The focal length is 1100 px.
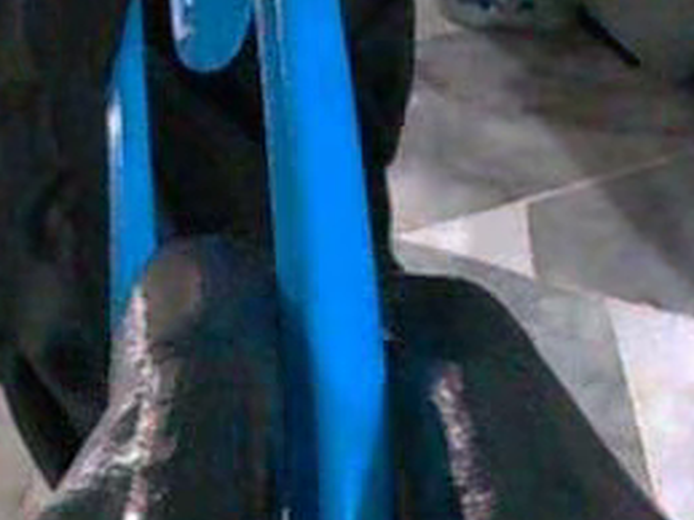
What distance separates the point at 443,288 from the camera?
3.27 inches

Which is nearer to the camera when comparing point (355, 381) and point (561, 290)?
point (355, 381)

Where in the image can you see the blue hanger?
[298, 14]

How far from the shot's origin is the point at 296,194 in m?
0.088

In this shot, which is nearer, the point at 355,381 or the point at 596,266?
the point at 355,381

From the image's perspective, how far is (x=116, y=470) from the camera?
2.48 inches

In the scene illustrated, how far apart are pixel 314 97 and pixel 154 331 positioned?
31 millimetres

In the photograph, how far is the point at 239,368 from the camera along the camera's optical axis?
0.229 feet

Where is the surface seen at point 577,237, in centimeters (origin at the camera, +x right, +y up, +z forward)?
(22.3, 2.2, 109.5)

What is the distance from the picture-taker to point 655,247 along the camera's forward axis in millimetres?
1070

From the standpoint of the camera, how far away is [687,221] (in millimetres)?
1087

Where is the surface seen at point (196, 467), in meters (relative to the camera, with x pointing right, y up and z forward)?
(-0.009, -0.012, 0.063)

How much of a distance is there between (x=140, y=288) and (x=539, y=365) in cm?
3.0

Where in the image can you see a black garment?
[9, 68]

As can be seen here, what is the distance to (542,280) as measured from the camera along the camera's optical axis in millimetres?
1066

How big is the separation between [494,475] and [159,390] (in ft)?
0.069

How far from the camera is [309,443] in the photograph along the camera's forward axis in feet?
0.248

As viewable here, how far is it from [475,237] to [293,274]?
1040 mm
